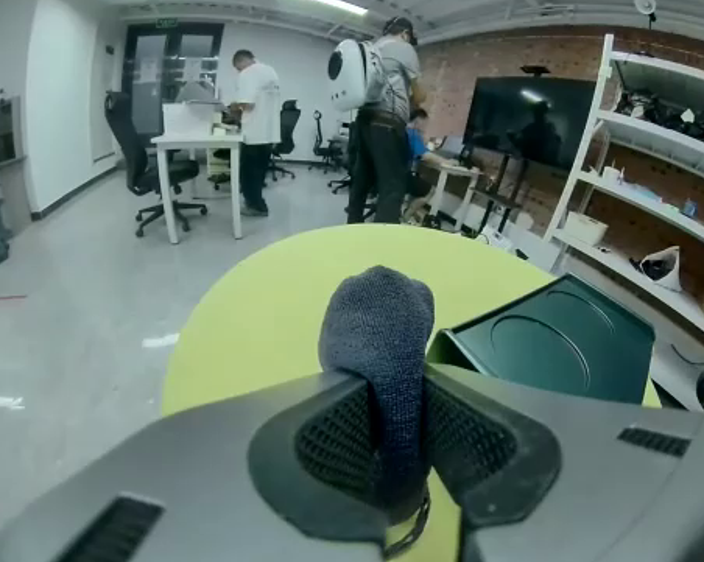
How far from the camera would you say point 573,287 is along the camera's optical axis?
0.216 metres

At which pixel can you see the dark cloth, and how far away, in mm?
(379,323), 88 mm

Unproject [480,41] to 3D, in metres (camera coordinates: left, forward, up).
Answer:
(-1.519, 1.821, 3.080)

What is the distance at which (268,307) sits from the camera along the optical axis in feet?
0.892

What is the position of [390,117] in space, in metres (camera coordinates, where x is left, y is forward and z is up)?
(-0.209, 1.267, 1.029)

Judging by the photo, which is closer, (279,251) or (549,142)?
(279,251)

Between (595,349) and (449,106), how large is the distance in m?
3.626

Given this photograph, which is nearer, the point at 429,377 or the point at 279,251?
the point at 429,377

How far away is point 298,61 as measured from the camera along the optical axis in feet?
11.743

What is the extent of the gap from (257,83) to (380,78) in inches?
41.72

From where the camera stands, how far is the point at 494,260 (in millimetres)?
423

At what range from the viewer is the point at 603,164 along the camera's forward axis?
113.2 cm

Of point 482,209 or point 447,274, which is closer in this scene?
point 447,274

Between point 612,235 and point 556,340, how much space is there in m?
2.290

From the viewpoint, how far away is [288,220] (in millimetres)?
2325

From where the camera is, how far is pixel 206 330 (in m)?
0.233

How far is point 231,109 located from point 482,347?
2.426 meters

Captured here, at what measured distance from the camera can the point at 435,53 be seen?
2.525 metres
